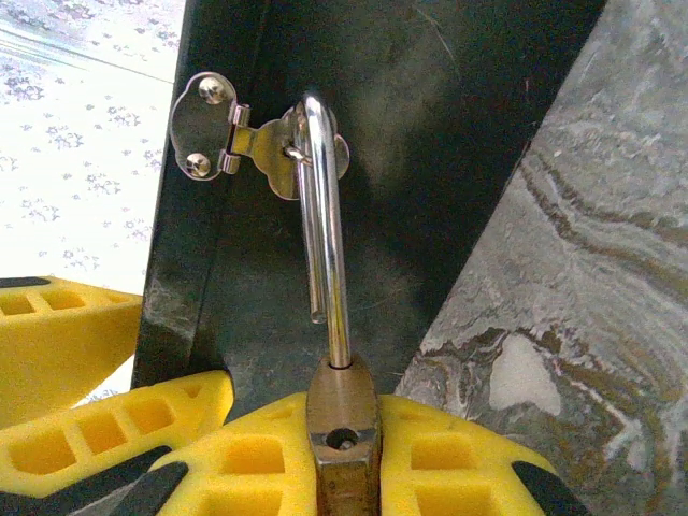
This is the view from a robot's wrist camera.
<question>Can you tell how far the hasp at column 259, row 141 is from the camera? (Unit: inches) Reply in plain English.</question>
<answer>In this image, the depth of the hasp at column 259, row 141 is roughly 3.5 inches.</answer>
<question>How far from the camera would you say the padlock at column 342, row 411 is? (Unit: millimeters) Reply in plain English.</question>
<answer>The padlock at column 342, row 411 has a depth from the camera of 75 millimeters.</answer>
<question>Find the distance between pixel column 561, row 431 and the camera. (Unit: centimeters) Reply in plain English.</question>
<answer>Pixel column 561, row 431 lies at roughly 8.4 centimeters from the camera.</answer>
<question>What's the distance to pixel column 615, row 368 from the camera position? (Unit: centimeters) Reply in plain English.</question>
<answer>The camera sees pixel column 615, row 368 at a depth of 7.6 centimeters.</answer>
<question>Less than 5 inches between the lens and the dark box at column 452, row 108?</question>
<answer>Yes.</answer>
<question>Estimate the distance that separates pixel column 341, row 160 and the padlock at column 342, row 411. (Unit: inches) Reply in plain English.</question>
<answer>The Euclidean distance from pixel column 341, row 160 to the padlock at column 342, row 411 measures 2.1 inches.</answer>
